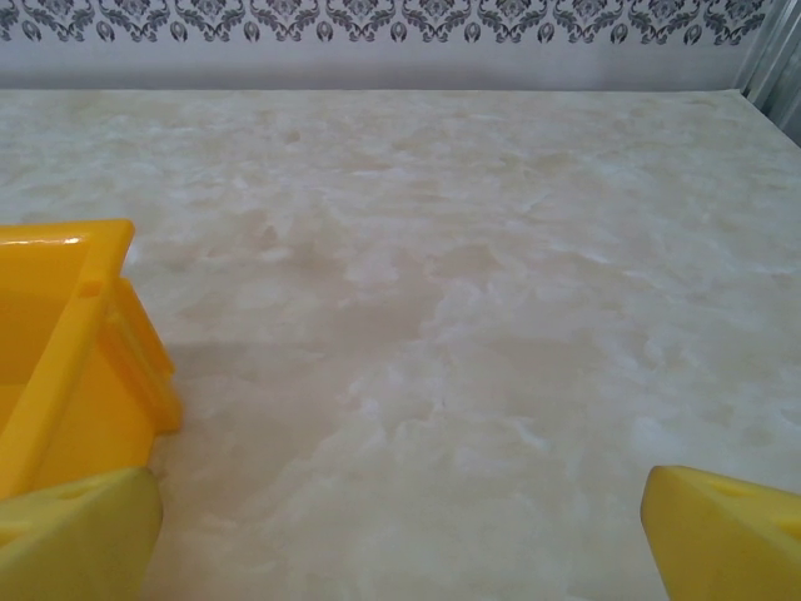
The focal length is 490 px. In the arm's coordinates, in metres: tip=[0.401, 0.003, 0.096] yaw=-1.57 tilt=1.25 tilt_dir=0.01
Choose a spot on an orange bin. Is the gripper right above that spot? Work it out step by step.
Orange bin: at (61, 351)
Where the gripper would land: below the picture
Error right in the picture ≈ -0.089 m
Error up in the picture ≈ 0.040 m
Picture right, in the arm's axes = (cos(yaw), sin(yaw)) = (cos(-1.57), sin(-1.57)) = (0.001, -1.000)
Picture up, in the arm's axes = (-sin(yaw), cos(yaw)) = (1.000, 0.001)
Move = error right × picture right + error up × picture up = -0.089 × (0.001, -1.000) + 0.040 × (1.000, 0.001) = (0.040, 0.089) m
New position = tip + move = (0.401, 0.003) + (0.040, 0.089) = (0.441, 0.092) m
Distance to move = √(0.040² + 0.089²) = 0.098 m
Lined up (within 0.02 m)? 0.098 ≥ 0.02, so no
